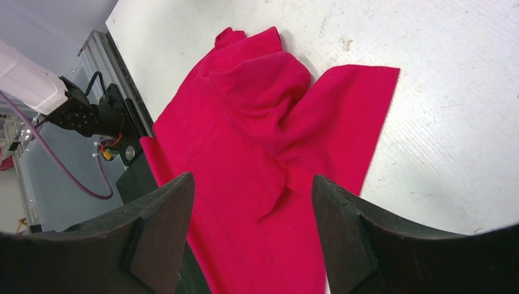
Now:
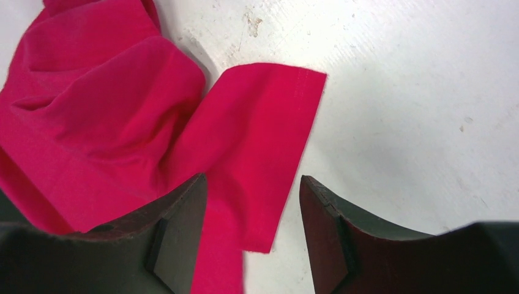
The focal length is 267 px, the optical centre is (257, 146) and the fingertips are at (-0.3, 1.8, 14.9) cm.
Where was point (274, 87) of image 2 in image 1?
[360, 80]
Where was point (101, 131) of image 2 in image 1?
[249, 93]
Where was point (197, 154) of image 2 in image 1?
[304, 119]
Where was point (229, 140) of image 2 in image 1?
[326, 115]
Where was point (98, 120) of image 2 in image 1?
[249, 86]
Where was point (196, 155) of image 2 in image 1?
[304, 120]
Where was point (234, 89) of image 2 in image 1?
[332, 80]
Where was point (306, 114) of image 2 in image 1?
[385, 97]
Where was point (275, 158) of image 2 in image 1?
[360, 132]
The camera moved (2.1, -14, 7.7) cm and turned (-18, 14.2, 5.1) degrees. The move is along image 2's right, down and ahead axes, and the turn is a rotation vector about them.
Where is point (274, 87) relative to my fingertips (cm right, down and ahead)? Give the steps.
In image 1: (360, 80)
Lens distortion: small
Without the rotation = (360, 80) rotated by (18, -14.2, -5.1) degrees = (287, -20)
Disparity in y = -20 - 87 = -107 px
Pixels from centre = -20 - 146 = -166 px
Depth = (focal length × move down - pixels from centre × move ahead) / disparity = (267 × (-14) - (-166) × 7.7) / (-107) = (-3738 - (-1278.2)) / (-107) = -2459.8 / (-107) = 23.0 cm
Right of the camera = (x - centre x) × depth / focal length = (274 - 257) × 23.0 / 267 = 1.5 cm
Down from the camera = (y - centre y) × depth / focal length = (87 - 146) × 23.0 / 267 = -5.1 cm
From the fingertips = (right, down, depth) - fingertips = (1.5, -5.1, 23.0) - (-0.3, 1.8, 14.9) = (1.8, -6.9, 8.1) cm
Would closing now pinch that exact spot? no
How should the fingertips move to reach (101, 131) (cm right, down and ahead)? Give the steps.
In image 1: (249, 93)
Lens distortion: small
Without the rotation = (249, 93) rotated by (18, -14.2, -5.1) degrees = (165, -4)
Disparity in y = -4 - 131 = -135 px
Pixels from centre = -4 - 146 = -150 px
Depth = (focal length × move down - pixels from centre × move ahead) / disparity = (267 × (-14) - (-150) × 7.7) / (-135) = (-3738 - (-1155)) / (-135) = -2583 / (-135) = 19.1 cm
Right of the camera = (x - centre x) × depth / focal length = (101 - 257) × 19.1 / 267 = -11.2 cm
Down from the camera = (y - centre y) × depth / focal length = (131 - 146) × 19.1 / 267 = -1.1 cm
From the fingertips = (right, down, depth) - fingertips = (-11.2, -1.1, 19.1) - (-0.3, 1.8, 14.9) = (-10.9, -2.9, 4.2) cm
Would closing now pinch that exact spot? no
